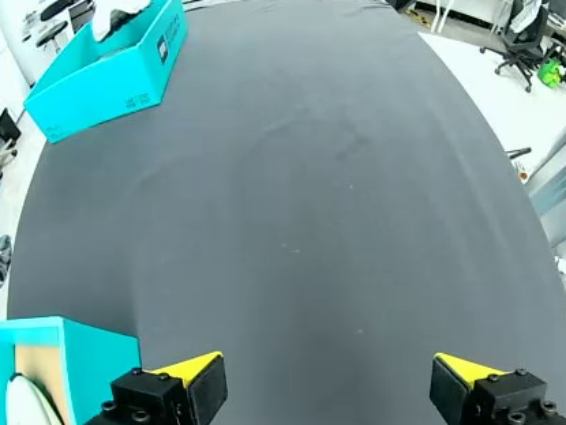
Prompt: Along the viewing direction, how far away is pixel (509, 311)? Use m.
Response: 0.295

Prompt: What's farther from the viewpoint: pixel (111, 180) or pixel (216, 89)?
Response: pixel (216, 89)

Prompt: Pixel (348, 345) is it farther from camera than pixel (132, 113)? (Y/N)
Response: N.

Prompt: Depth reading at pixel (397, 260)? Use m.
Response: 0.340

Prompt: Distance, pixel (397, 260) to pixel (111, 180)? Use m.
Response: 0.458

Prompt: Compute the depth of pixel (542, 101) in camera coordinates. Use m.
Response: 1.878

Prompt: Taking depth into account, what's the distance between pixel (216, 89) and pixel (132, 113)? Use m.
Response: 0.174

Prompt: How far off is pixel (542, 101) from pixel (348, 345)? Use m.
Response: 3.244

